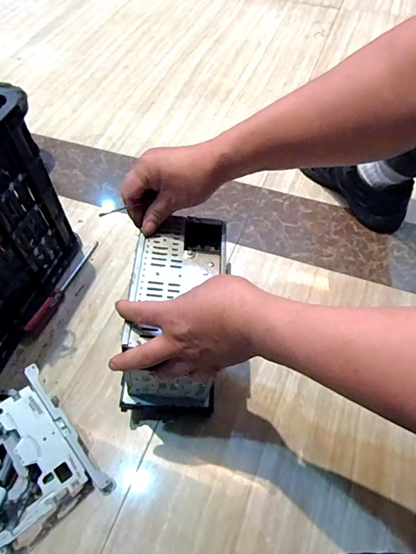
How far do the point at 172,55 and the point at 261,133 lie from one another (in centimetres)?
87.1

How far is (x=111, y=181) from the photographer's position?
2.707ft

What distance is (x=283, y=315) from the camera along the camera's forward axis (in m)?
0.30

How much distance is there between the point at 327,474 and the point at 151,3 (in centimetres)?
142.1

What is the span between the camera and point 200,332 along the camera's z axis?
0.35m

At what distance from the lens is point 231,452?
529 millimetres

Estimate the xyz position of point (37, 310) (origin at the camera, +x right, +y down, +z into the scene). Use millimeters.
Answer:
(-274, 54, 645)

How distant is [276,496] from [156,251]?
0.34 meters

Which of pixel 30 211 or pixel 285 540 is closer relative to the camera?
pixel 285 540

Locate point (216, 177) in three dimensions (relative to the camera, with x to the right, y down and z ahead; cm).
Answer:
(0.9, -10.5, 42.3)

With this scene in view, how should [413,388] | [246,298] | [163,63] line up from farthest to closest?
[163,63]
[246,298]
[413,388]

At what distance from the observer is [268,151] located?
15.68 inches

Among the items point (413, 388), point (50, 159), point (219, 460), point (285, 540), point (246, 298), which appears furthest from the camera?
point (50, 159)

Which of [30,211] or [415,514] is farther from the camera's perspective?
[30,211]

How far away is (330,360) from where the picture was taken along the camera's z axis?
26.7 centimetres

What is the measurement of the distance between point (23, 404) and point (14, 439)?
0.160 ft

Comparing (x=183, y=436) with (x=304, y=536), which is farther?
(x=183, y=436)

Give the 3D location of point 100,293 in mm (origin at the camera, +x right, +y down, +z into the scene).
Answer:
(-181, 27, 681)

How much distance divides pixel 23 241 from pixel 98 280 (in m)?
0.14

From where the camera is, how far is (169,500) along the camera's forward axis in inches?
19.84

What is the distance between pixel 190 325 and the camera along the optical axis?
35.2cm

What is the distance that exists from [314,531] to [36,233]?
0.55 m

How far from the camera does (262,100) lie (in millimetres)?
962
